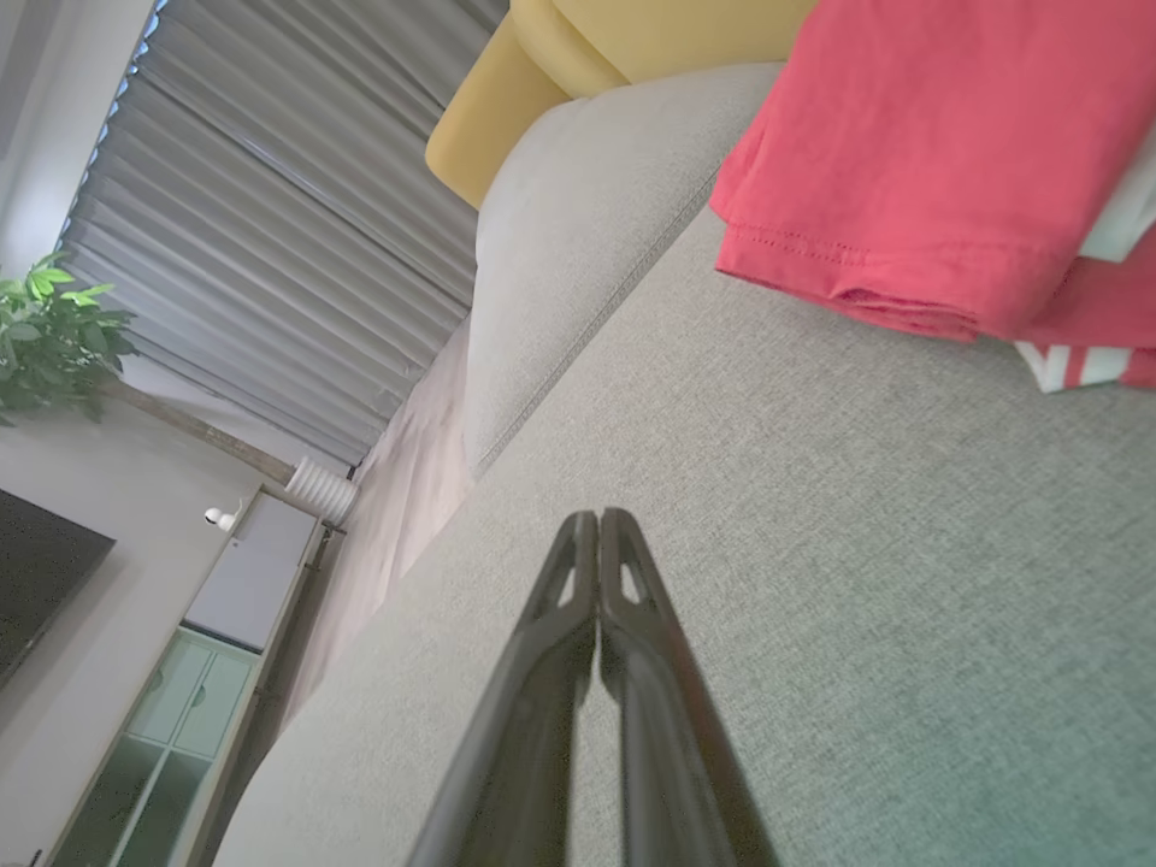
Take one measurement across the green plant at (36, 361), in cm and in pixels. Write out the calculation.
True size ≈ 74.5 cm
Opposite edges: (1, 425), (76, 288)
Size in the image = √((76 − 1)² + (425 − 288)²) = 156 px
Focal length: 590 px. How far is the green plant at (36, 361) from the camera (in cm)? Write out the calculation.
Distance = focal length × true size ÷ size in the image = 590 × 74.5 ÷ 156 = 281.8 cm
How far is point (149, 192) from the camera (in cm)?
317.1
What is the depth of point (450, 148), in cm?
251.1
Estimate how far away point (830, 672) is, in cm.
15.3
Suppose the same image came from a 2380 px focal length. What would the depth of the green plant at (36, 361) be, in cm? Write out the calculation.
Distance = focal length × true size ÷ size in the image = 2380 × 74.5 ÷ 156 = 1136.6 cm
